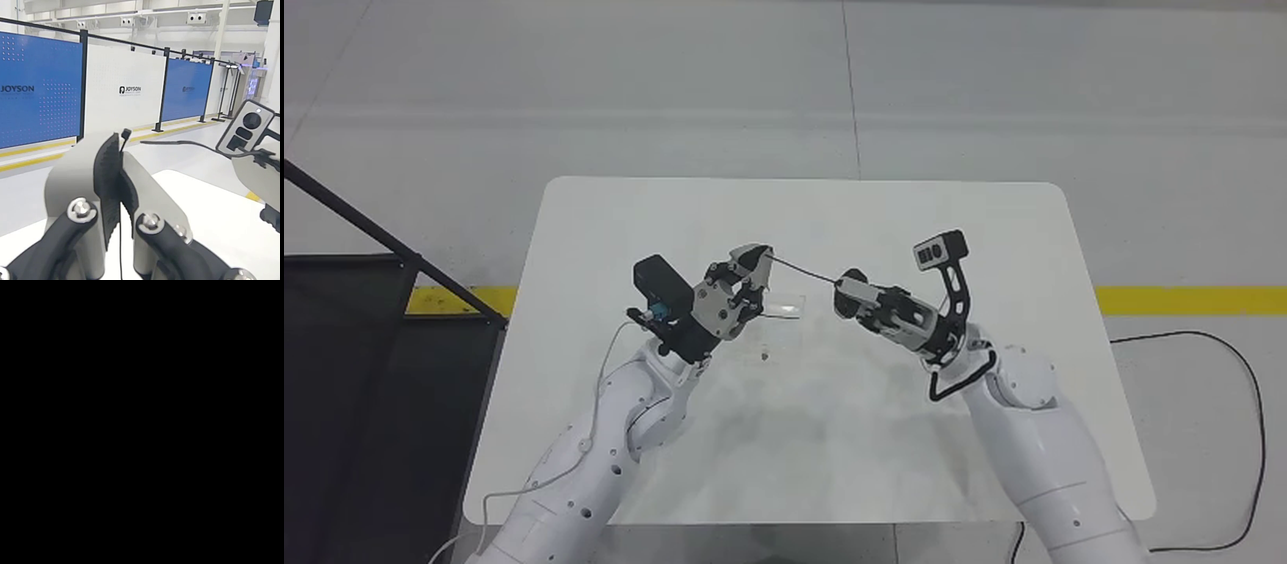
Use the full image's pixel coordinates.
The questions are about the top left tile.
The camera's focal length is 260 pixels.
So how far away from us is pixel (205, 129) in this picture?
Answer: 4.01 meters
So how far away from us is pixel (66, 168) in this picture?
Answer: 0.10 meters
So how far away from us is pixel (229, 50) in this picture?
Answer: 5.57 meters
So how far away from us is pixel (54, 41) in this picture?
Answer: 2.11 meters
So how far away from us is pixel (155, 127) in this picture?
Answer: 3.57 meters
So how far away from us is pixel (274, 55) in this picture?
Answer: 4.20 meters
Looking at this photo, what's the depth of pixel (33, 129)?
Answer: 2.16 meters
